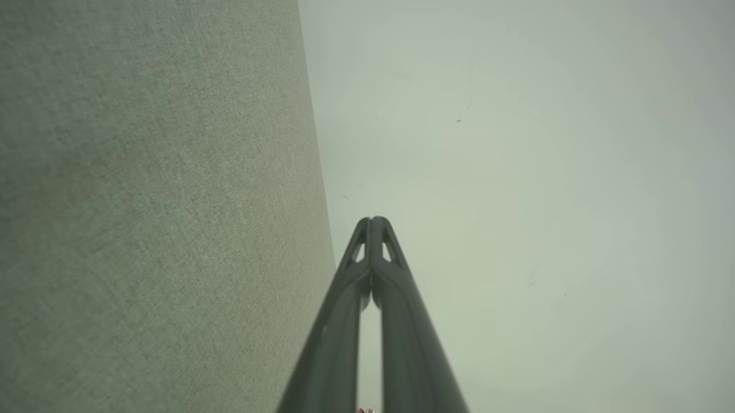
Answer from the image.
**Question:** Estimate depth: point 604,89. [millimeters] Roughly is fine.
**Answer:** 365 mm

**Question:** Estimate depth: point 615,90. [millimeters] Roughly is fine.
**Answer:** 364 mm

**Question:** Not the pixel distance, the real one: how far is point 615,90 from point 604,89? [millimeters] Roughly is fine.
**Answer:** 16 mm

